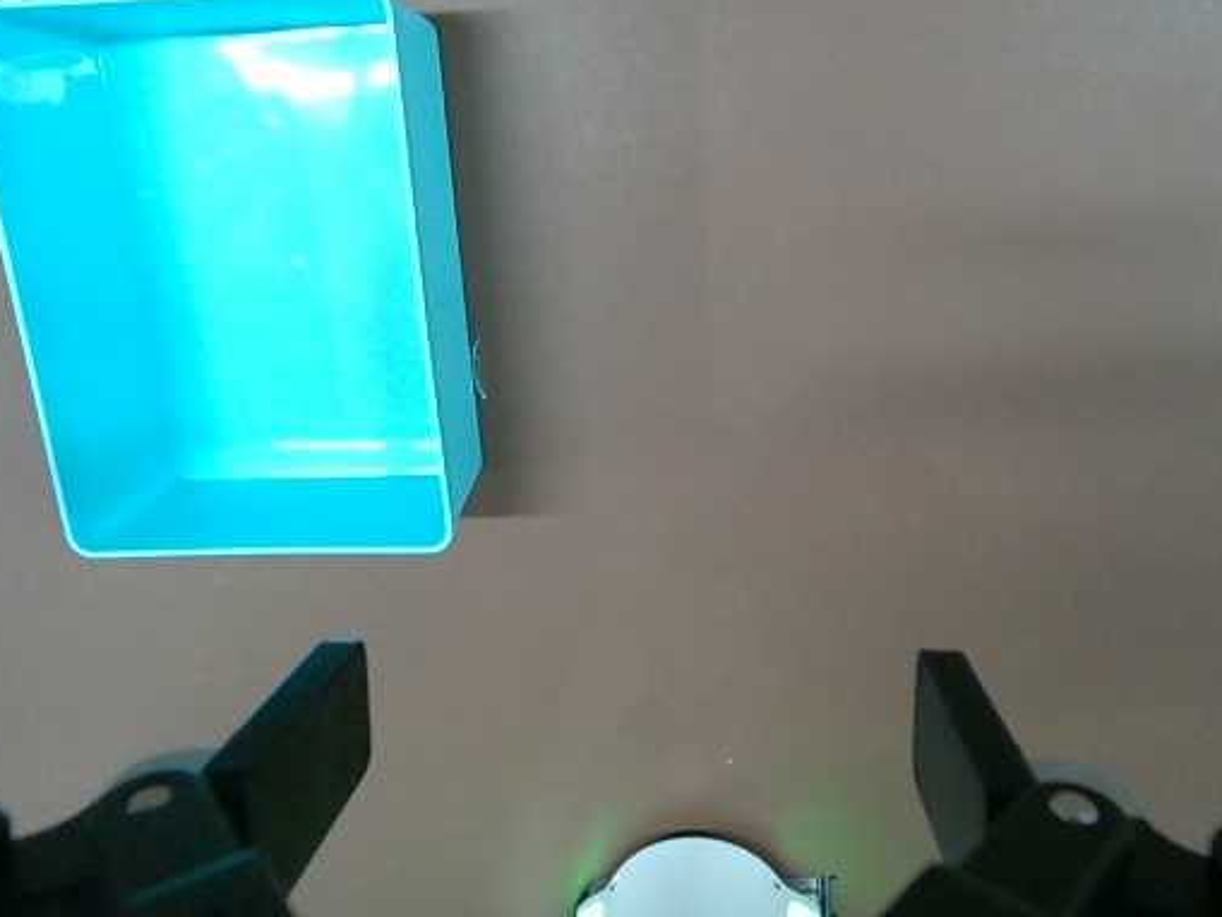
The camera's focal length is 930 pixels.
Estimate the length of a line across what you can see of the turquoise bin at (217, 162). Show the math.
Actual size ≈ 25.7 cm
Edge pixels: (12, 297), (456, 249)
Size in pixels = √((456 - 12)² + (297 - 249)²) = 447 px
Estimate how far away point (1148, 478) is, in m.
0.622
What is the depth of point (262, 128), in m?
0.595
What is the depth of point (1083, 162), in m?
0.575
